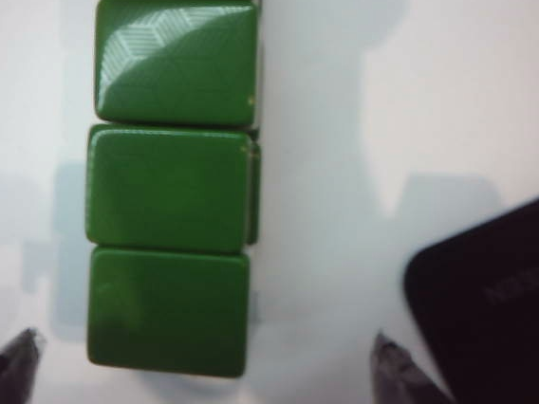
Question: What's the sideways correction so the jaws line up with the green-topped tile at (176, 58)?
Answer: Left: 0.9 centimeters.

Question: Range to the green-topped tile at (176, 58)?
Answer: 11.3 centimeters.

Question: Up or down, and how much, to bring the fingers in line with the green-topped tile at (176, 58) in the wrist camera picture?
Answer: Up: 5.2 centimeters.

